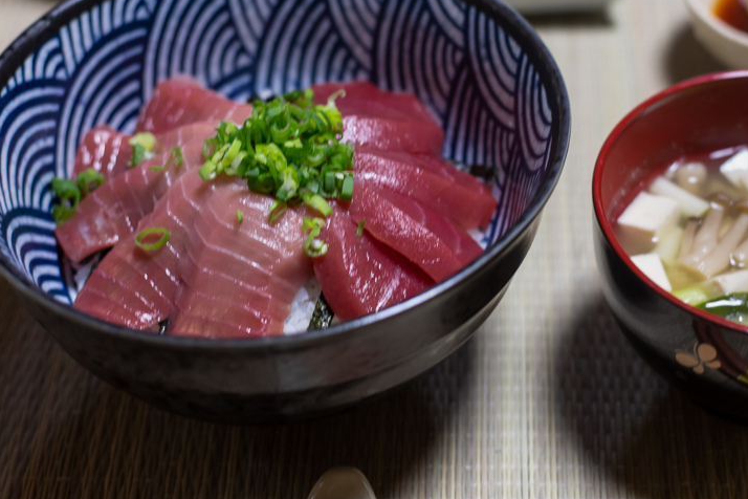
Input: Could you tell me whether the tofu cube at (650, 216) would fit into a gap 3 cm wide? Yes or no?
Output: Yes
